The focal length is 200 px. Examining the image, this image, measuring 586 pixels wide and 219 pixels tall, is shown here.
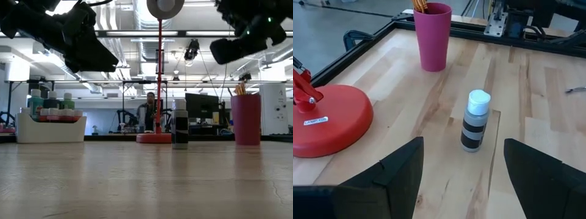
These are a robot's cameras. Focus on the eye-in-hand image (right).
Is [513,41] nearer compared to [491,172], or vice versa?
[491,172]

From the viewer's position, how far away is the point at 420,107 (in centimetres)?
37.1

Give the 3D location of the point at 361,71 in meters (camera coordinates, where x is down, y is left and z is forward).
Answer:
(-0.088, 0.177, 0.456)

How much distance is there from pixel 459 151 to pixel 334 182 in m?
0.18

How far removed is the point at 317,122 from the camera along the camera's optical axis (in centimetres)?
30.5

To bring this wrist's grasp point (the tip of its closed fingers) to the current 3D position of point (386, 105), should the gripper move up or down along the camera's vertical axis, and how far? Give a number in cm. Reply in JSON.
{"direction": "up", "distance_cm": 2.7}

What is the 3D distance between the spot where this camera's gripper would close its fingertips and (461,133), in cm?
18.9

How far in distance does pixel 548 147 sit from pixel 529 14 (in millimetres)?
375

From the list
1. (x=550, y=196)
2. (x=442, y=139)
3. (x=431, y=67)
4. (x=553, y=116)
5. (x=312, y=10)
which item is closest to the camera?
(x=550, y=196)

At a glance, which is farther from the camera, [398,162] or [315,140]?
[315,140]

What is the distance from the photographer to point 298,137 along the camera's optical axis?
28.7cm

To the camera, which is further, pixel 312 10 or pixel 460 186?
pixel 312 10

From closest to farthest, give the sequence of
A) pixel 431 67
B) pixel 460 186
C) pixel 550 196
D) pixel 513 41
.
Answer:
1. pixel 550 196
2. pixel 460 186
3. pixel 431 67
4. pixel 513 41

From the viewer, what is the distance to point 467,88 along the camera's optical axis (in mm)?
415

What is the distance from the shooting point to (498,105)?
0.38 meters

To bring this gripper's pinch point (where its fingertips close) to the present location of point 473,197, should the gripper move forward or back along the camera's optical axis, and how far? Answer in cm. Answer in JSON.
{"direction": "forward", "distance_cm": 14.2}

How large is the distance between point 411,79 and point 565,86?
33.9cm

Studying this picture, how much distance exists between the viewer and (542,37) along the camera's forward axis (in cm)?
54.0

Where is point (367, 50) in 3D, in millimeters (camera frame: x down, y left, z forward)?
(-154, 188, 525)

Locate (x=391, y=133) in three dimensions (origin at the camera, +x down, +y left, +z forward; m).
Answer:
(0.039, 0.078, 0.326)

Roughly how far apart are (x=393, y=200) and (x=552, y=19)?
97.4cm

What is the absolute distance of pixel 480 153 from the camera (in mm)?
300

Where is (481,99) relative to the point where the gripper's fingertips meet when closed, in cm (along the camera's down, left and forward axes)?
(-3.3, -3.8, 13.1)

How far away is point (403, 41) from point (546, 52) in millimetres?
396

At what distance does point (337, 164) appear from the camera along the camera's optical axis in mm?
285

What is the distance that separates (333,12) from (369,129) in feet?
11.24

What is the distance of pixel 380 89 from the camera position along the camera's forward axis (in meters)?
0.41
